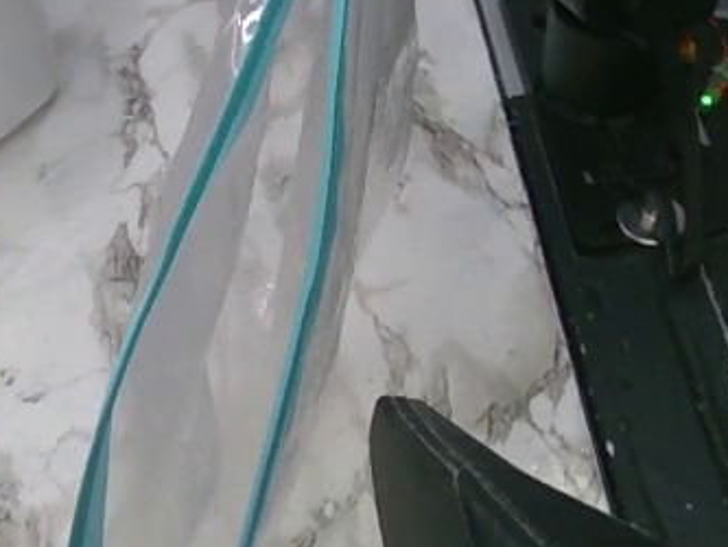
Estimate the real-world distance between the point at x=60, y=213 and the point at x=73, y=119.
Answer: ~7.3 centimeters
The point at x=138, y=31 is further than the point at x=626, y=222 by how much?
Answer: ~12.0 centimeters
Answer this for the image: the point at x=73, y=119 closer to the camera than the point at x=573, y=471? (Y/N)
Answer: N
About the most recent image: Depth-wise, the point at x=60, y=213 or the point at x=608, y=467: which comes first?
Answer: The point at x=608, y=467
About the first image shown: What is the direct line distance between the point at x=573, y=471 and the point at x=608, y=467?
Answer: ~1.4 centimeters
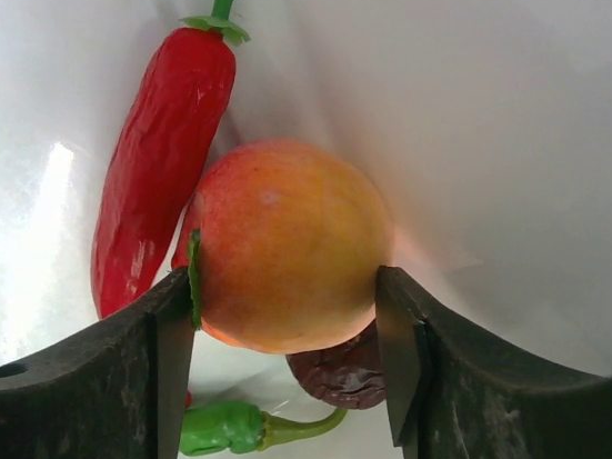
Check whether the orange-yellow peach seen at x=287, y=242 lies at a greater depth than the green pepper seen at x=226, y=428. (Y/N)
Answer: N
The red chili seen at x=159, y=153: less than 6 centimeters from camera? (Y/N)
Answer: N
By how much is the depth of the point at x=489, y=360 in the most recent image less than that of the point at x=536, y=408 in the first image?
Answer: 34.4 centimeters
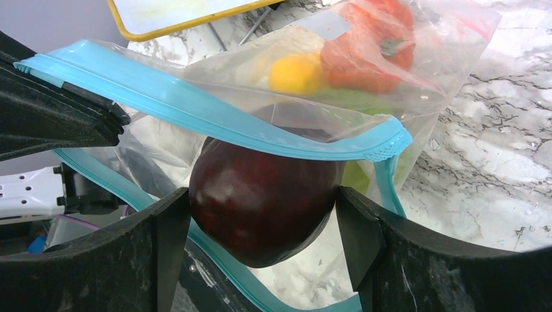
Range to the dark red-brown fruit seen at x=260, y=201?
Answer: ~11.4 centimeters
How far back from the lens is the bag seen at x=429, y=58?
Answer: ~26.0 centimeters
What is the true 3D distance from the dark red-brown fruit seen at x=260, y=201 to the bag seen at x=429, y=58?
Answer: ~23.6 centimeters
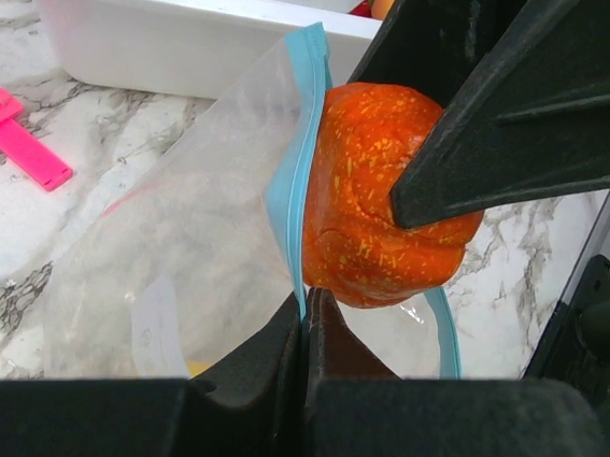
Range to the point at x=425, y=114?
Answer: ~14.2 centimeters
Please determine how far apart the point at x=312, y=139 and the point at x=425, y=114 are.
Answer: ~3.6 centimeters
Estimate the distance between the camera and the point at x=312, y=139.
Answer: ~14.8 centimeters
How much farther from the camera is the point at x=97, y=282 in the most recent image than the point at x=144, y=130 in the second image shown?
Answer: 23.0 centimeters
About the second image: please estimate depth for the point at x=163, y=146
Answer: ~13.9 centimeters
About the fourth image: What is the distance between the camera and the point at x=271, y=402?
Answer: ~6.1 centimeters
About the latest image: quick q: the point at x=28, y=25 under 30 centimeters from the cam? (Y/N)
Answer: N
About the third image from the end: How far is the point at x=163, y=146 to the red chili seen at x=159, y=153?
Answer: ~0.3 centimeters
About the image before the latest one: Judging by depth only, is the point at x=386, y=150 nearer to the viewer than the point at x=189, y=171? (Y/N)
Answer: Y
